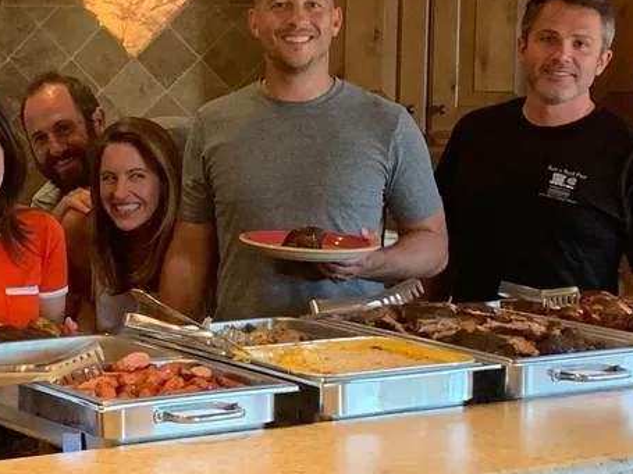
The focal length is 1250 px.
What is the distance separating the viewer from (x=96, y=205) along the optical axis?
3.00m

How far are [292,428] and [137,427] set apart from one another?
255 millimetres

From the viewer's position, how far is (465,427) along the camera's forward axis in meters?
1.96

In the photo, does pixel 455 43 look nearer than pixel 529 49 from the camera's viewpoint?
No

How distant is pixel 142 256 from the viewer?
3.03m

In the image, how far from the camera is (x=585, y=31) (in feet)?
9.99

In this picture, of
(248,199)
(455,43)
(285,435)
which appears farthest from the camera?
(455,43)

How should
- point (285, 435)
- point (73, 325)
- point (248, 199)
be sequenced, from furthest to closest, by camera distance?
point (248, 199)
point (73, 325)
point (285, 435)

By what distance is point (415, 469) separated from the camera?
5.62 ft

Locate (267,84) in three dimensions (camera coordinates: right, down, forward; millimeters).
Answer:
(-116, -364, 2981)

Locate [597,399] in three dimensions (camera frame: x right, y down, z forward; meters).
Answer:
(0.48, 0.28, 2.16)

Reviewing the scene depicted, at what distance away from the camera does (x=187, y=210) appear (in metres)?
2.99

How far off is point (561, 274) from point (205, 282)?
0.86 metres

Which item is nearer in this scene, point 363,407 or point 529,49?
point 363,407

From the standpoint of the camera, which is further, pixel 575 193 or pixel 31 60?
pixel 31 60

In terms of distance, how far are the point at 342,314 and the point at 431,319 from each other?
0.21m

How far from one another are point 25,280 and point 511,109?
133 centimetres

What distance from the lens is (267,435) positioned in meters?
1.87

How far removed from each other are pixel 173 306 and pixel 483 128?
3.01 feet

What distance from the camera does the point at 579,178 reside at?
3048 mm

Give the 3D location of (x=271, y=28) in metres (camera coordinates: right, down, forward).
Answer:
(-0.10, -0.48, 2.90)

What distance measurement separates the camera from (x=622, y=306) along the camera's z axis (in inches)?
100

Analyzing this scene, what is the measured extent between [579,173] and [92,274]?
1197mm
